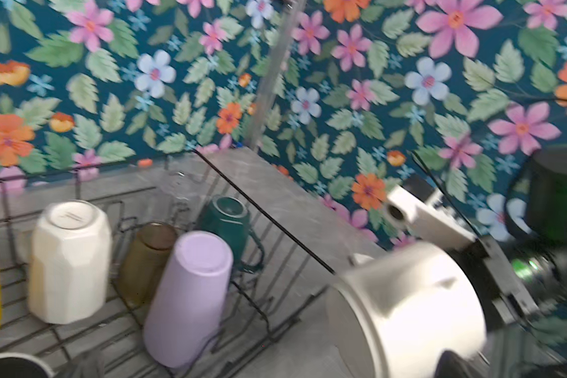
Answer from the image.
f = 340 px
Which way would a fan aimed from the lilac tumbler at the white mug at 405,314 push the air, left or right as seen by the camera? right
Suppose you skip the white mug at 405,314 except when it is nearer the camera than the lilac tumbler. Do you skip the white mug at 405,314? no
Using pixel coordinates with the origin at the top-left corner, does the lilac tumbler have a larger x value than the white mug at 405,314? no
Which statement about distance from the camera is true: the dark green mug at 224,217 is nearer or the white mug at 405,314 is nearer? the white mug is nearer
